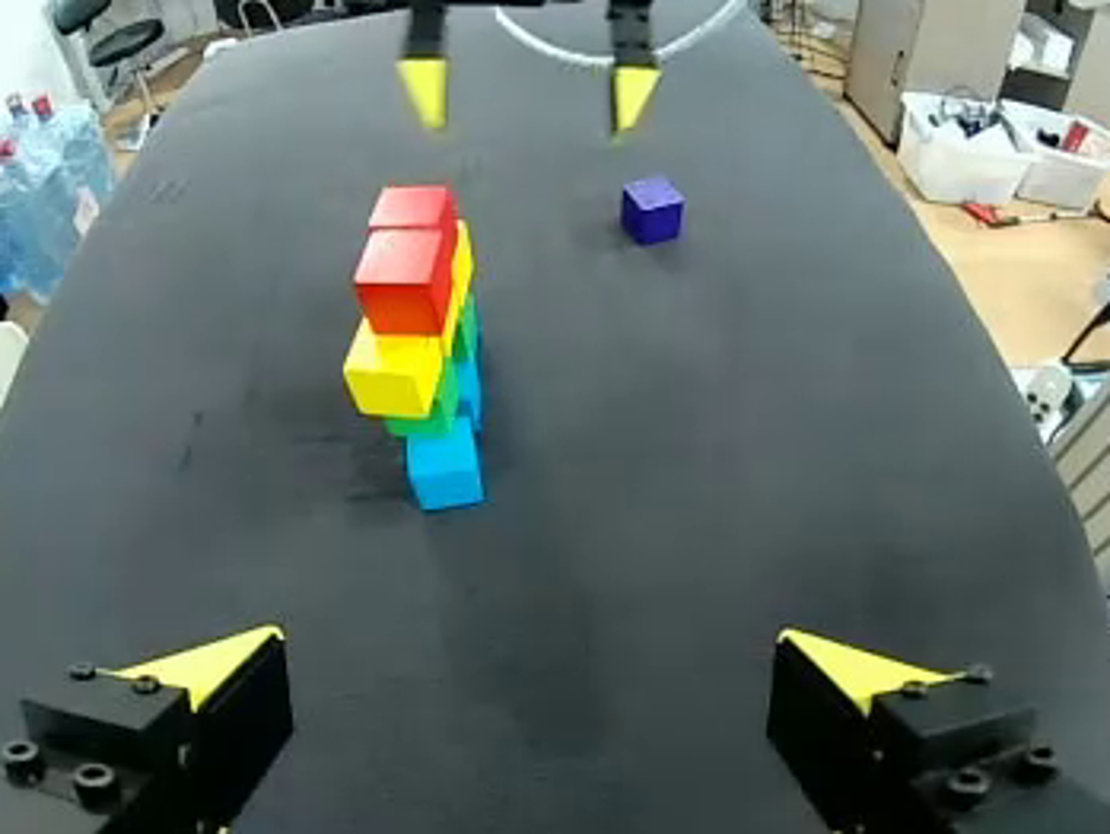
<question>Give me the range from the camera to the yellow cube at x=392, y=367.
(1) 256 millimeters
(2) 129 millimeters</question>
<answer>1</answer>
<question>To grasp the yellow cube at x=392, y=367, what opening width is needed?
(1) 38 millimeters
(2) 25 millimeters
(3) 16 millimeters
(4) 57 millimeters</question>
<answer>1</answer>
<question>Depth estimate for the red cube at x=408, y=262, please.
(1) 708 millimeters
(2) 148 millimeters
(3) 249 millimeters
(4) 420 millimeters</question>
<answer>3</answer>
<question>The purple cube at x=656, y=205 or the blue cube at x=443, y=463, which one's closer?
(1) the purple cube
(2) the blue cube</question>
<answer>2</answer>
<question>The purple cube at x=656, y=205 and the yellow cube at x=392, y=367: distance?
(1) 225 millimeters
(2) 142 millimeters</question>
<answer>1</answer>
